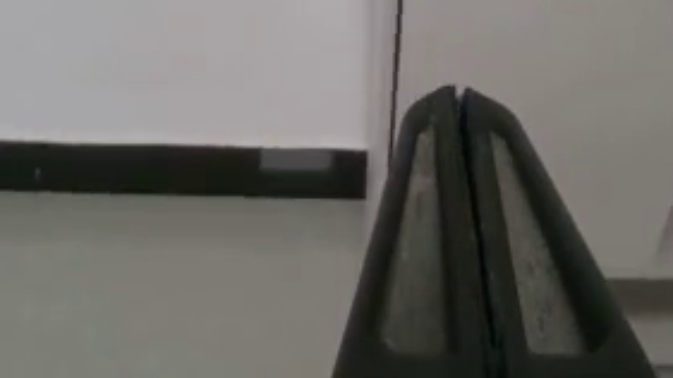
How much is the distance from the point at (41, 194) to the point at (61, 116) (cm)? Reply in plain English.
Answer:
The estimated distance from the point at (61, 116) to the point at (41, 194) is 9.6 cm.
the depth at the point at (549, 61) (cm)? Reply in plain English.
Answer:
The point at (549, 61) lies at roughly 50.4 cm from the camera.
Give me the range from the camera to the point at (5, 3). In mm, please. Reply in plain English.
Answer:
The distance from the camera to the point at (5, 3) is 730 mm.
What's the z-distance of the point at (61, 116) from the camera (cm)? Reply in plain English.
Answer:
Measured from the camera, the point at (61, 116) is 80.0 cm away.
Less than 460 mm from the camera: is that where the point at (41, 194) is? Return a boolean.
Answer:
False
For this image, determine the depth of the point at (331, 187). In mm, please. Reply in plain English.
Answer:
Looking through the camera, the point at (331, 187) is about 842 mm away.
